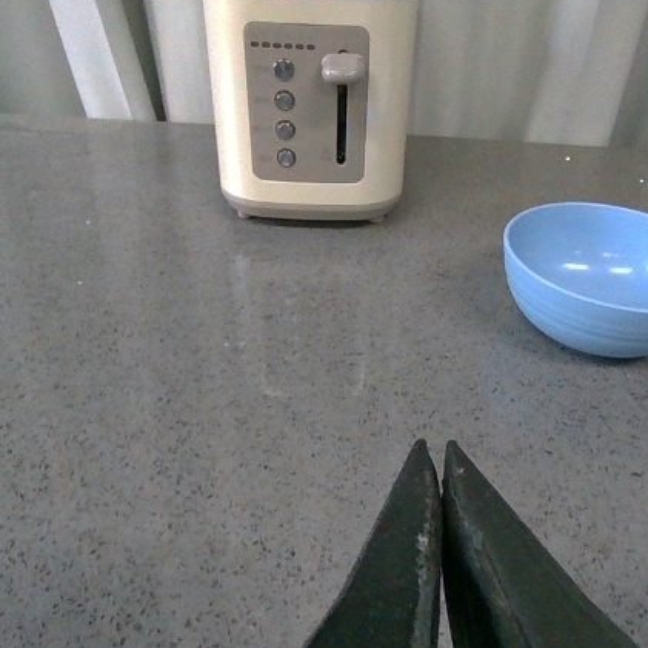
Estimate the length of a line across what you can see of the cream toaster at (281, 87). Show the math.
Real span ≈ 14.1 cm
Edge pixels: (211, 87), (408, 87)
Span in pixels = 408 - 211 = 197 px
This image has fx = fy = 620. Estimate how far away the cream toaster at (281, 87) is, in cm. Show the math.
Distance = focal length × real span / span in pixels = 620 × 14.1 / 197 = 44.4 cm
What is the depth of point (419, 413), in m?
0.327
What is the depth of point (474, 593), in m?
0.075
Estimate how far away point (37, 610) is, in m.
0.229
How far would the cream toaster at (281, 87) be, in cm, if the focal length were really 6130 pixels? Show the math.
Distance = focal length × real span / span in pixels = 6130 × 14.1 / 197 = 438.7 cm
